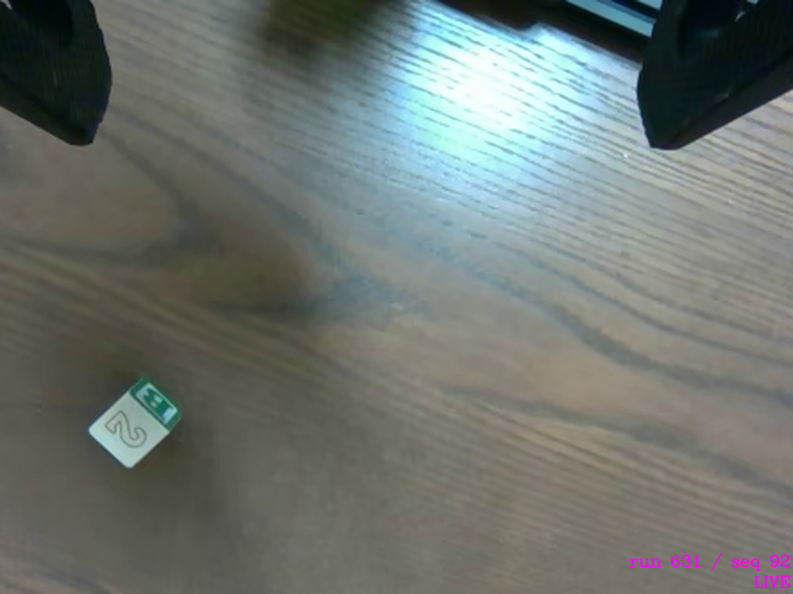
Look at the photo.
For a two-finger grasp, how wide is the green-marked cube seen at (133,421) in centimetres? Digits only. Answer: 4.0
